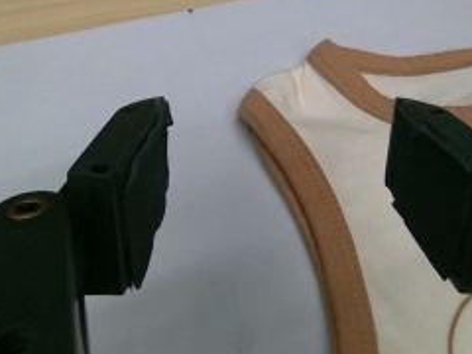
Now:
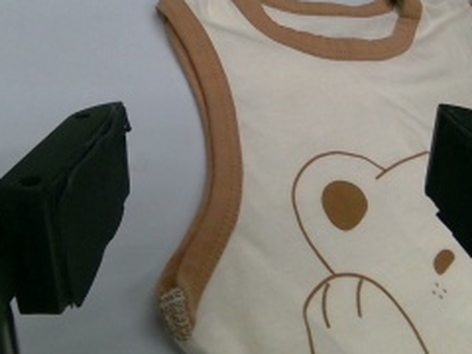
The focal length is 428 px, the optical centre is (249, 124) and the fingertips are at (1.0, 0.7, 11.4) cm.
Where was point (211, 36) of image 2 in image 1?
[308, 141]
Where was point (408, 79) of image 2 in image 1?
out of view
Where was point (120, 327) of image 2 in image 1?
out of view
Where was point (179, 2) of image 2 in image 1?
[264, 104]
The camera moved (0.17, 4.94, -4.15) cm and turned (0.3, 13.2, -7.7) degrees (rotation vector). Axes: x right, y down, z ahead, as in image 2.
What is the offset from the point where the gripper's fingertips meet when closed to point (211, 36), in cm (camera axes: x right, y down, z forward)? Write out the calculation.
Same point in image 1: (308, 141)
Lens distortion: small
Without the rotation = (308, 141) rotated by (-0.3, -13.2, 7.7) degrees = (206, 144)
Shift in y = 144 - 36 = 108 px
Pixels from centre = 144 - 124 = 20 px
Depth = (focal length × move down - pixels from centre × move ahead) / shift = (428 × 4.94 - 20 × (-4.15)) / 108 = (2114.32 - (-83)) / 108 = 2197.32 / 108 = 20.3 cm
Right of the camera = (x - centre x) × depth / focal length = (211 - 249) × 20.3 / 428 = -1.8 cm
Down from the camera = (y - centre y) × depth / focal length = (36 - 124) × 20.3 / 428 = -4.2 cm
From the fingertips = (right, down, depth) - fingertips = (-1.8, -4.2, 20.3) - (1.0, 0.7, 11.4) = (-2.8, -4.9, 8.9) cm
Between the fingers? no
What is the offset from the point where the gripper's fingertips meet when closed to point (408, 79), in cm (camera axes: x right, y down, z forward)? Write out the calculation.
Same point in image 1: out of view, so can't triangulate
Depth ≈ 24.7 cm
Right of the camera = (x - centre x) × depth / focal length = (408 - 249) × 24.7 / 428 = 9.2 cm
Down from the camera = (y - centre y) × depth / focal length = (79 - 124) × 24.7 / 428 = -2.6 cm
From the fingertips = (right, down, depth) - fingertips = (9.2, -2.6, 24.7) - (1.0, 0.7, 11.4) = (8.2, -3.3, 13.3) cm
Between the fingers? no
